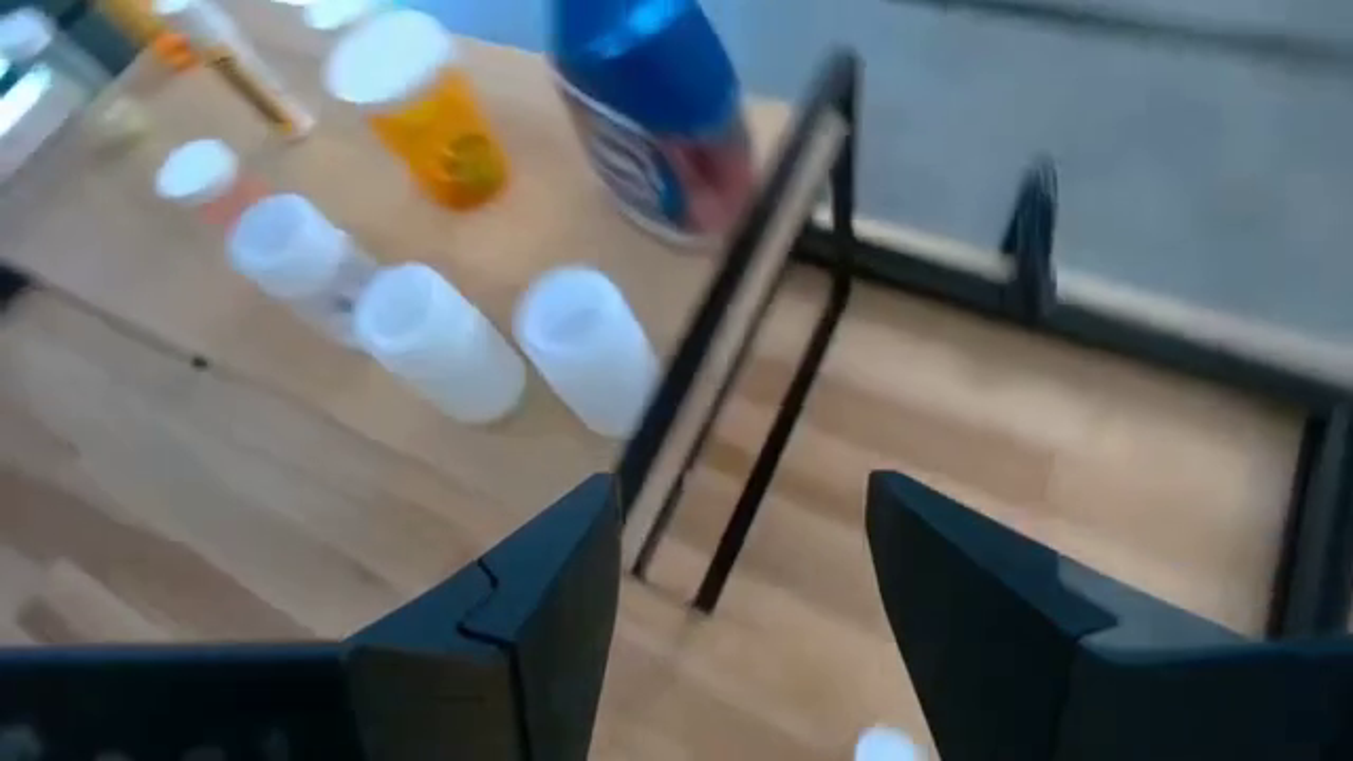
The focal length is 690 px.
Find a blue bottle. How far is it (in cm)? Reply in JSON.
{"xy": [650, 91], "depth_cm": 19.5}
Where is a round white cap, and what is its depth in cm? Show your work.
Location: (284, 244)
Edge pixels: (243, 212), (330, 280)
Apparent size = sqrt((330 - 243)^2 + (280 - 212)^2) = 110 px
Real size: about 3.7 cm
Distance = focal length * real size / apparent size = 690 * 3.7 / 110 = 23.2 cm
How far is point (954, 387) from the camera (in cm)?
38.7
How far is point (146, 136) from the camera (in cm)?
35.5
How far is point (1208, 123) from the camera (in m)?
1.358
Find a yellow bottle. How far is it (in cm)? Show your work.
Location: (392, 72)
Edge pixels: (389, 146), (464, 71)
Apparent size = sqrt((464 - 389)^2 + (146 - 71)^2) = 106 px
Real size: about 4.1 cm
Distance = focal length * real size / apparent size = 690 * 4.1 / 106 = 26.7 cm
